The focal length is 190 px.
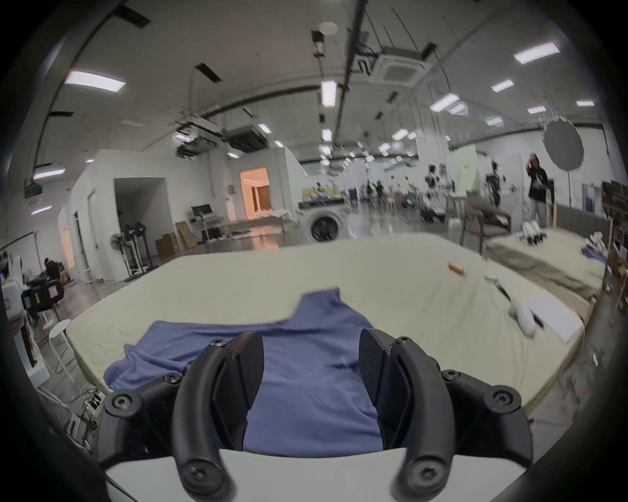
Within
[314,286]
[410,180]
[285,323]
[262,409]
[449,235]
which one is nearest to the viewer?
[262,409]

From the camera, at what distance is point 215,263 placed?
1049 millimetres

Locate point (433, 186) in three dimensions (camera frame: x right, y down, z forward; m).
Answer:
(3.168, -1.719, 4.106)

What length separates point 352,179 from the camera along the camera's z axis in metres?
7.897

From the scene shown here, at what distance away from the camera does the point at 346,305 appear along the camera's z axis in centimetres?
49.4

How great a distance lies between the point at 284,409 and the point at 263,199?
782.1 centimetres

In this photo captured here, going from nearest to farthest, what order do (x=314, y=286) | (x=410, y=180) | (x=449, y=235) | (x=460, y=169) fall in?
(x=314, y=286)
(x=449, y=235)
(x=460, y=169)
(x=410, y=180)

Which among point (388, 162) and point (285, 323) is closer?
point (285, 323)

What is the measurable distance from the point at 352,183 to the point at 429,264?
8.009m

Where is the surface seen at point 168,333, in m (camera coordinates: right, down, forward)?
(-0.434, 0.246, 0.406)

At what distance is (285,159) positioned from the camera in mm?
6616

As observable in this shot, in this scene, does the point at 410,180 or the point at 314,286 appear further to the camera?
the point at 410,180

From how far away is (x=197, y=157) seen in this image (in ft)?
18.715

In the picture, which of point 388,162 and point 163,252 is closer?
point 163,252

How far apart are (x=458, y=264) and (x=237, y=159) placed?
7.893 meters

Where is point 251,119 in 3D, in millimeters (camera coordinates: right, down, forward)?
(-3037, -6334, 7165)

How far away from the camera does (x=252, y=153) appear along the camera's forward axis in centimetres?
648.7

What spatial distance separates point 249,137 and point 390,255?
20.808ft

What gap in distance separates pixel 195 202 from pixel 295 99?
5827 mm

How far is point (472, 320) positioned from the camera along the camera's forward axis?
1.065ft

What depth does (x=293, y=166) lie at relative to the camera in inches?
292.62

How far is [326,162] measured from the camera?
7882mm

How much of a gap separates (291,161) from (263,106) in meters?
2.886
